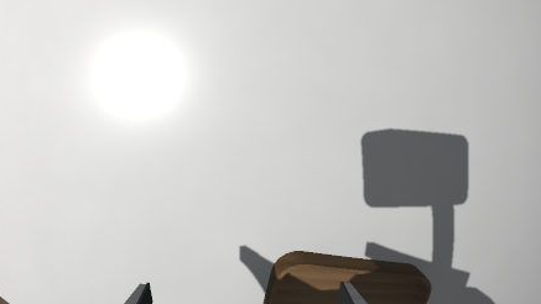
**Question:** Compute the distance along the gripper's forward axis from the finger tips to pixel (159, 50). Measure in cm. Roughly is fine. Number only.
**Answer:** 9

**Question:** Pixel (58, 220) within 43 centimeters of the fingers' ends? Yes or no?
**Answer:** yes

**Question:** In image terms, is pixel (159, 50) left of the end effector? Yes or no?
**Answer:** yes

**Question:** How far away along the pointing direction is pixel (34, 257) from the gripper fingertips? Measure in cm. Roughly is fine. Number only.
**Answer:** 9

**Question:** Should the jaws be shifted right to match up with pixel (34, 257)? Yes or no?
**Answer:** no

